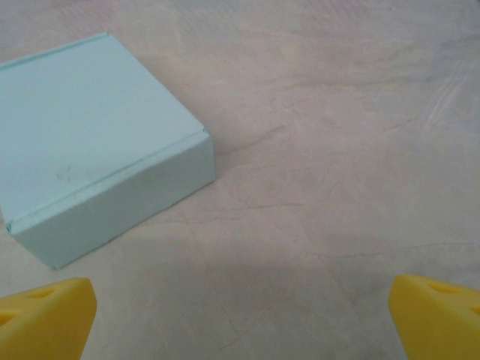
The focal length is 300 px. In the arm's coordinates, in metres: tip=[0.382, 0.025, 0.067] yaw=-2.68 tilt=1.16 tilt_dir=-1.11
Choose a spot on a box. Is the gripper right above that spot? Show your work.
Box: pixel (102, 150)
Going straight down, the gripper lands at: (242, 335)
Gap right in the picture: about -0.071 m
Gap up in the picture: about 0.078 m
Picture right, in the arm's axes = (cos(yaw), sin(yaw)) = (cos(-2.68), sin(-2.68)) = (-0.895, -0.445)
Picture up, in the arm's axes = (-sin(yaw), cos(yaw)) = (0.445, -0.895)
Move = gap right * picture right + gap up * picture up = -0.071 * (-0.895, -0.445) + 0.078 * (0.445, -0.895) = (0.098, -0.038) m
Target = tip + move = (0.382, 0.025) + (0.098, -0.038) = (0.480, -0.013) m
Length of the move = sqrt(0.098^2 + (-0.038)^2) = 0.105 m
Lined up (within 0.02 m)? 0.105 >= 0.02, so no
